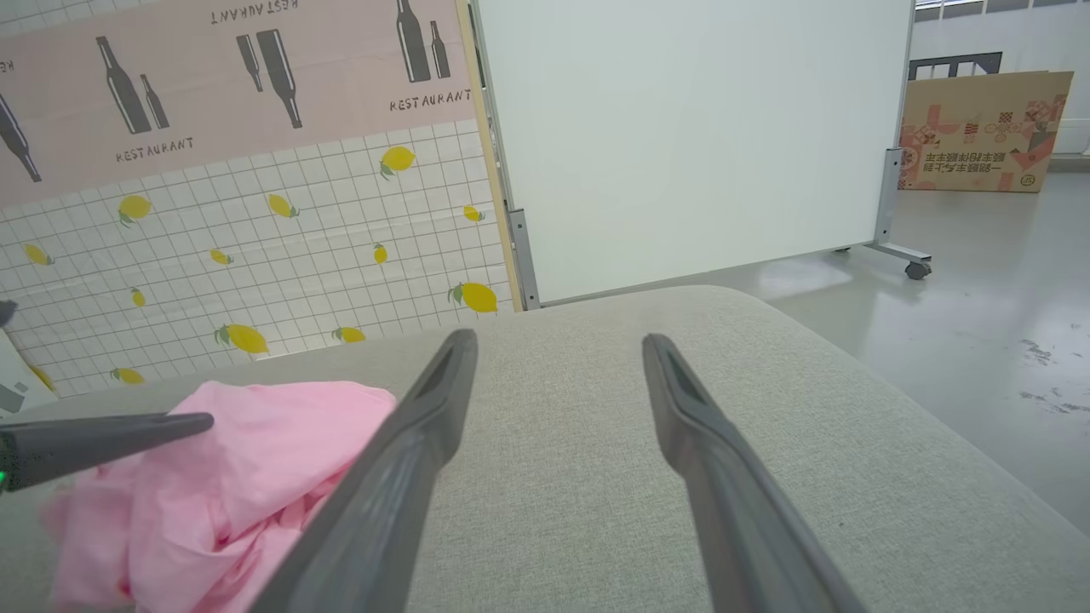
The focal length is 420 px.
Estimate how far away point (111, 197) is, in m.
0.874
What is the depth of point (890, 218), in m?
1.217
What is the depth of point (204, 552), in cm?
22.6
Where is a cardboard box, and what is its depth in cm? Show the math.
Pixel: (979, 128)
Endpoints: (984, 191), (987, 75)
Size in pixels = sqrt((987 - 984)^2 + (191 - 75)^2) = 116 px
Real size ≈ 44.9 cm
Distance = focal length * real size / size in pixels = 420 * 44.9 / 116 = 162.6 cm
